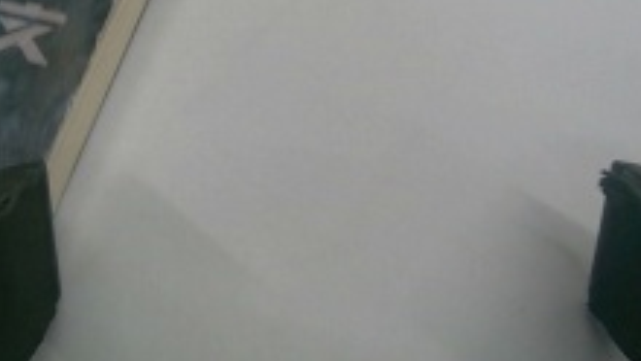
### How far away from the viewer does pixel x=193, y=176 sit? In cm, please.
10.8 cm.

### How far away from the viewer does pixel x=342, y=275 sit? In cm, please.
10.4 cm.

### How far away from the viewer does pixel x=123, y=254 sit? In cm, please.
10.2 cm.

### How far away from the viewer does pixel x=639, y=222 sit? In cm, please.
8.0 cm.

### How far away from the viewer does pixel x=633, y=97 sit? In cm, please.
12.1 cm.

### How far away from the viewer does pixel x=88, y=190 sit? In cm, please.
10.5 cm.

